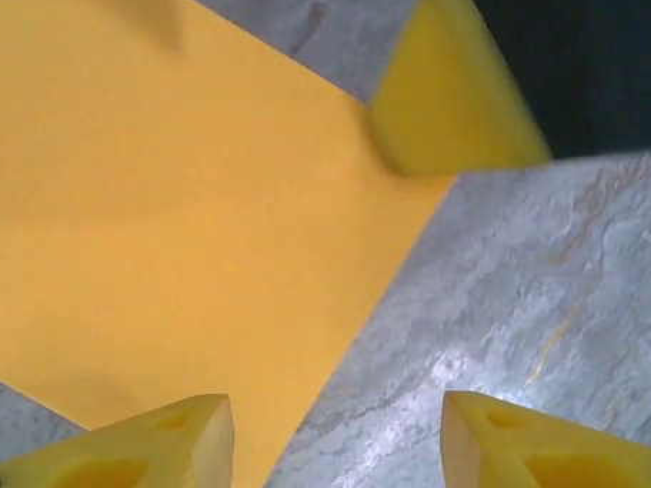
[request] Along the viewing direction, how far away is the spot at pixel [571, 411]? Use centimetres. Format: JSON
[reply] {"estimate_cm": 18.2}
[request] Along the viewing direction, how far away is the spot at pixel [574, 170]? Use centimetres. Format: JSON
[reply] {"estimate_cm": 20.7}
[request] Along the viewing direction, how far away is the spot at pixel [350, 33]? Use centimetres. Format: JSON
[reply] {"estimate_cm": 18.6}
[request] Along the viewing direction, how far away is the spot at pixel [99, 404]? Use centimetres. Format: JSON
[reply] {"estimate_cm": 13.3}
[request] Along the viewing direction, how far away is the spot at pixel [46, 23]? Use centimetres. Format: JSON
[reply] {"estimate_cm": 14.1}
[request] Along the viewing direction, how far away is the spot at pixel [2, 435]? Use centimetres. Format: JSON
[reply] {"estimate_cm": 12.6}
